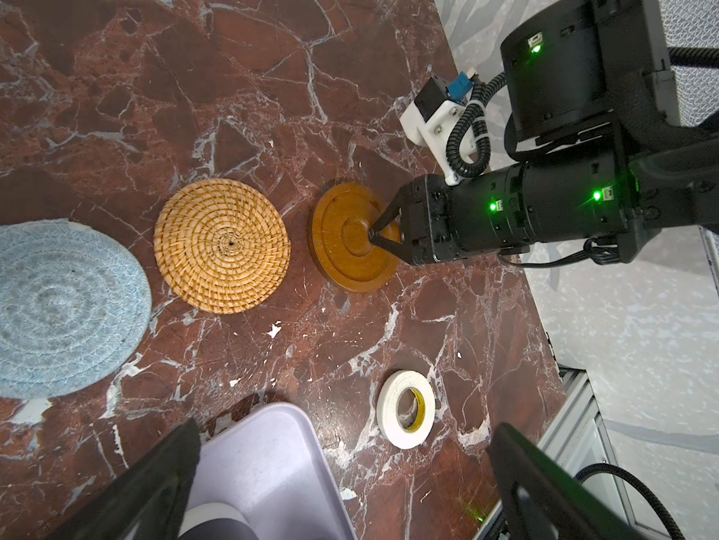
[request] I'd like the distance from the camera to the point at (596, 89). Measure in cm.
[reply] It's about 16.7 cm away.
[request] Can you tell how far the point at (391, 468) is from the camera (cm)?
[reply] About 31.4 cm.
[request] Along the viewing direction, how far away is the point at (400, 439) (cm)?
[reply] I'd say 31.2 cm.
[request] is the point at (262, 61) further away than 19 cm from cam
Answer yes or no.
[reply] Yes
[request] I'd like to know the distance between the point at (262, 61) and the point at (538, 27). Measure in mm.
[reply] Estimated: 239 mm.
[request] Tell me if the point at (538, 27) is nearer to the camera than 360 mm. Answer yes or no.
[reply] Yes
